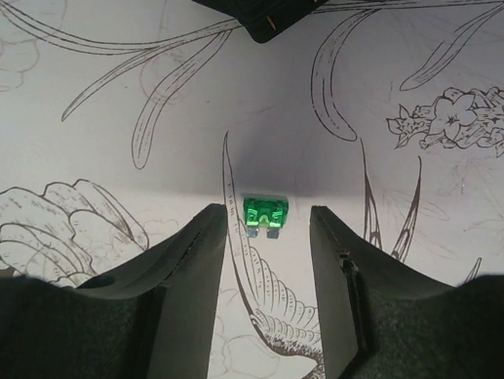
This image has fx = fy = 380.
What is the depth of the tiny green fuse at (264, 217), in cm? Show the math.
Actual size ≈ 1.7 cm
Opposite edges: (246, 217), (286, 217)
Size in pixels = 286 - 246 = 40 px
Distance = focal length × actual size / size in pixels = 380 × 1.7 / 40 = 16.1 cm
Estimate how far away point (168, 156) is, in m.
0.155
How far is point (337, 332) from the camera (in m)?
0.089
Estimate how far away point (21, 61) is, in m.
0.139
